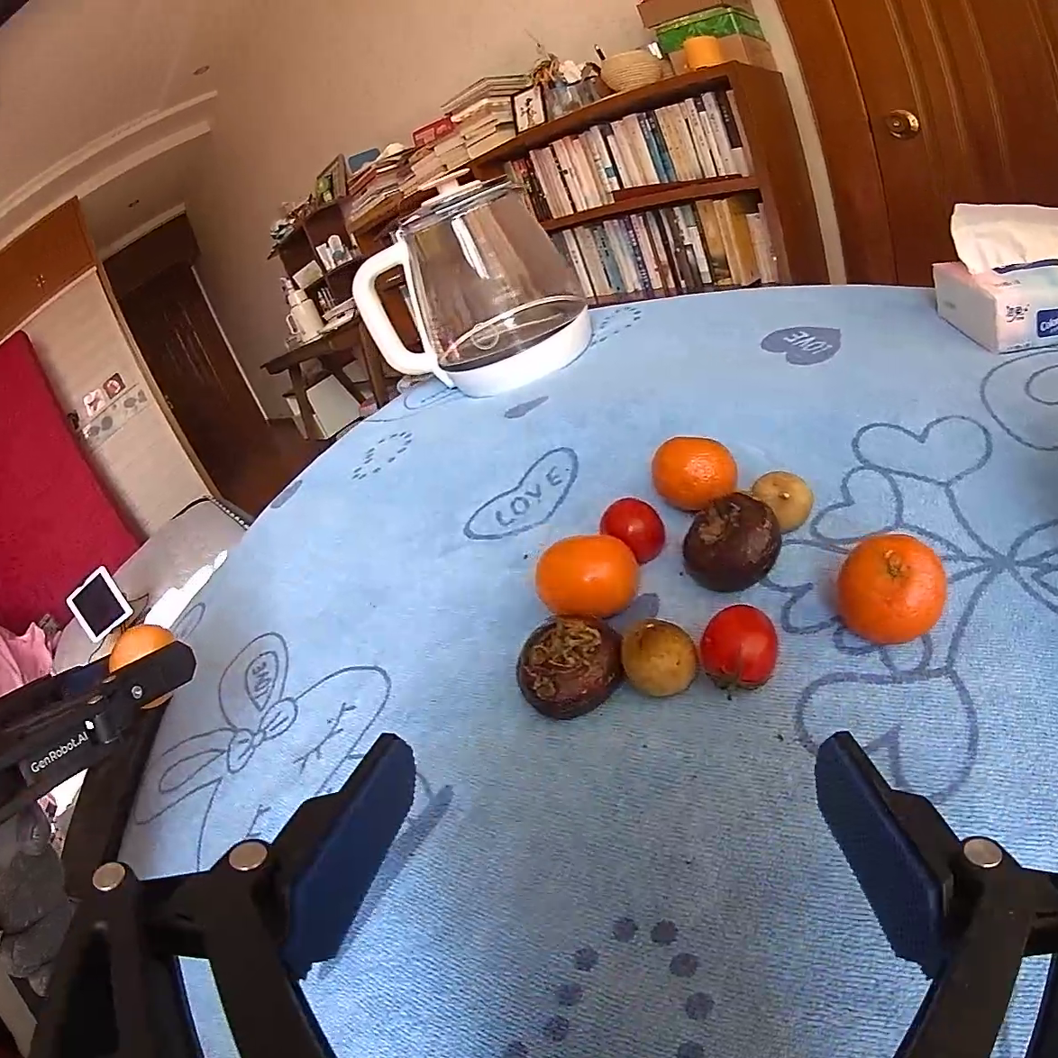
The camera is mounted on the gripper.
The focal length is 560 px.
Operator: between the dark mangosteen at (x=569, y=666) and the tangerine at (x=891, y=588) which is further from camera
Robot: the dark mangosteen
Operator: What's the depth to the red tomato at (x=738, y=646)? Roughly is fine.
Robot: 174 mm
Operator: What gripper opening do I need for the red tomato at (x=738, y=646)? Roughly is fine.
Robot: 26 mm
Operator: What is the depth value of the tissue box at (x=1022, y=302)? Roughly is fine.
Robot: 258 mm
